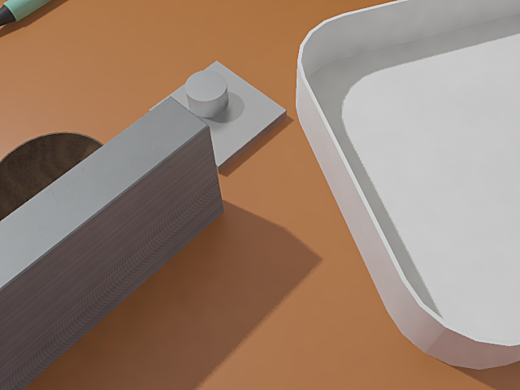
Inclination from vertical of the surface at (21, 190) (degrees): 37
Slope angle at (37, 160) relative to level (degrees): 63
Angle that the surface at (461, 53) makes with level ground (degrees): 0
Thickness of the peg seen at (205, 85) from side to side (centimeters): 3
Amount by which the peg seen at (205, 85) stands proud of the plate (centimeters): 2
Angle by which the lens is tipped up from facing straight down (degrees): 32
